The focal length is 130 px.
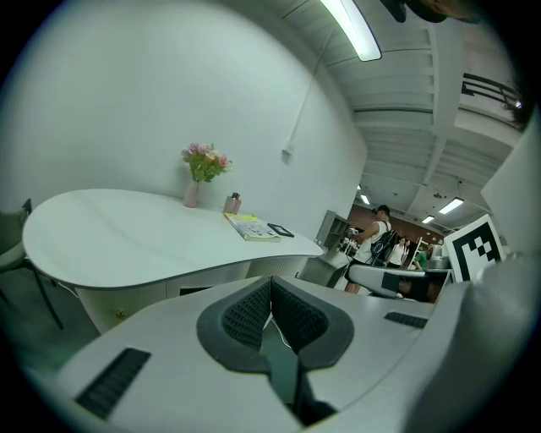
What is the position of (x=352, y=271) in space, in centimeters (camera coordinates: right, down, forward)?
(11.1, 7.7, 14.8)

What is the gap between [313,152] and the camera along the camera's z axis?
118.6 centimetres

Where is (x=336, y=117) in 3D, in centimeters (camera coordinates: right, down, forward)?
(82.6, -122.2, 126.7)

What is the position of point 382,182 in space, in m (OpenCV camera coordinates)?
(3.644, -1.077, 3.289)

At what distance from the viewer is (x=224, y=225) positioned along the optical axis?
52.7cm

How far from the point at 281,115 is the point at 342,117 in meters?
1.182

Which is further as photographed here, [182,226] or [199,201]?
[199,201]

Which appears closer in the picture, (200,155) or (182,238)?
(182,238)

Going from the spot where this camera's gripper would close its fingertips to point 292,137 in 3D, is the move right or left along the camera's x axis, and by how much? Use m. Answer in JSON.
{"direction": "right", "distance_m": 0.177}

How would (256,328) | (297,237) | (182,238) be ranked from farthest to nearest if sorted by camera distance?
(297,237)
(182,238)
(256,328)

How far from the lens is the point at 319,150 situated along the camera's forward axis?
1235mm

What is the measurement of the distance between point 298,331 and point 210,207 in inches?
29.82

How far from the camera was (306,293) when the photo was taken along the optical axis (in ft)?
0.250

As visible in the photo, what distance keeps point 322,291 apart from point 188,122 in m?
0.862

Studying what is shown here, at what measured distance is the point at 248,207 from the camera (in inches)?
36.91

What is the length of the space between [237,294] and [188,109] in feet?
2.837

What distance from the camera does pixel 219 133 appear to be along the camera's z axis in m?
0.653

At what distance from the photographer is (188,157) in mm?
501

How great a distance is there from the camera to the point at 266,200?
101.6 cm

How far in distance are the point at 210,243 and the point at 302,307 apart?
32.2 centimetres

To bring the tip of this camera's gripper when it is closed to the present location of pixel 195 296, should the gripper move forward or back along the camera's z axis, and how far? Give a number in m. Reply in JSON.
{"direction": "back", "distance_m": 0.042}

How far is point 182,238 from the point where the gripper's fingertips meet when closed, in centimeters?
30.0

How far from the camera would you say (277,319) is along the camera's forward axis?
0.092 m

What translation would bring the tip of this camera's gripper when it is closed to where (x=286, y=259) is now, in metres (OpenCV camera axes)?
(0.078, 0.179, 0.545)

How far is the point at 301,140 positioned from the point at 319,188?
2.011 feet

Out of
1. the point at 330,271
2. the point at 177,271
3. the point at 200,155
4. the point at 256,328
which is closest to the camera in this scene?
the point at 256,328

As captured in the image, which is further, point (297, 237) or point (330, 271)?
point (330, 271)
